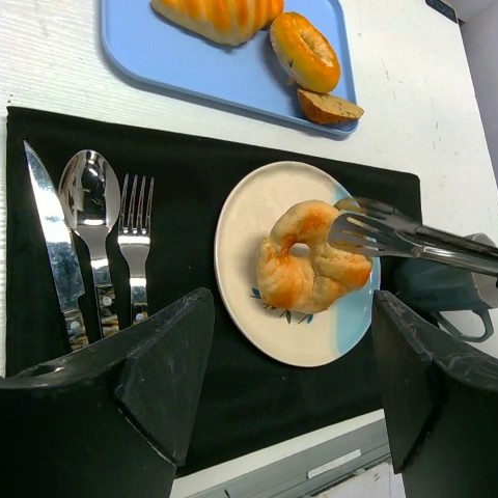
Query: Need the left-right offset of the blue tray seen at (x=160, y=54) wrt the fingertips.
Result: Left: 13.3 centimetres.
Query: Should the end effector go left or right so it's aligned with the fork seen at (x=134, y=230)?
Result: Left.
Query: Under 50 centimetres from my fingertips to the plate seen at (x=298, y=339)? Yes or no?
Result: Yes.
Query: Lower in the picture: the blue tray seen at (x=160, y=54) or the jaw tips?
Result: The jaw tips.
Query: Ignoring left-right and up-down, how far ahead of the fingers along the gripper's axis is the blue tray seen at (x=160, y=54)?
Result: 30.2 centimetres.
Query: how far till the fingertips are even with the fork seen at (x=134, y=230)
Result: 13.4 centimetres.
